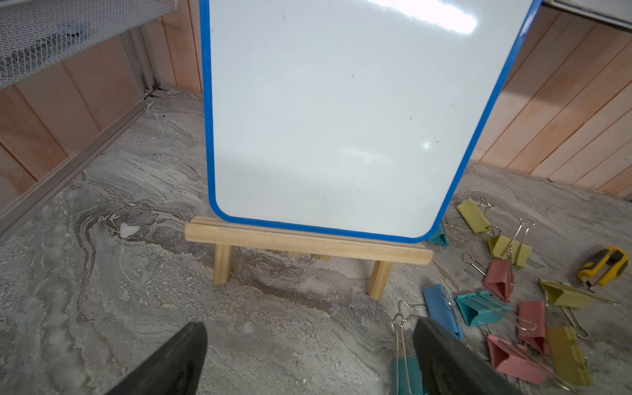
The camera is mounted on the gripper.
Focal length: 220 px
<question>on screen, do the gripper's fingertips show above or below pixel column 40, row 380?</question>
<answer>above</answer>
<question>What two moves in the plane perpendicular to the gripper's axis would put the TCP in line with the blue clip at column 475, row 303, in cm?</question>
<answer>20.2 to the right / 13.8 down</answer>
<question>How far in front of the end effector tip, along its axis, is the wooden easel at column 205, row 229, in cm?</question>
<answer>9.1</answer>
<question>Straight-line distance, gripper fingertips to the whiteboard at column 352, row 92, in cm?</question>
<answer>14.1</answer>
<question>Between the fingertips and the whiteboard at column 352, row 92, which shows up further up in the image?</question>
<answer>the whiteboard at column 352, row 92</answer>
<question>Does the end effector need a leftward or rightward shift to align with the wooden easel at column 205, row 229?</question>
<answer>left</answer>
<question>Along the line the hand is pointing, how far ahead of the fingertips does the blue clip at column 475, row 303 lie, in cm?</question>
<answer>12.6</answer>
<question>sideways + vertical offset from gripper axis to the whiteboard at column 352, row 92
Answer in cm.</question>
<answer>3.0 to the right / 8.2 up</answer>
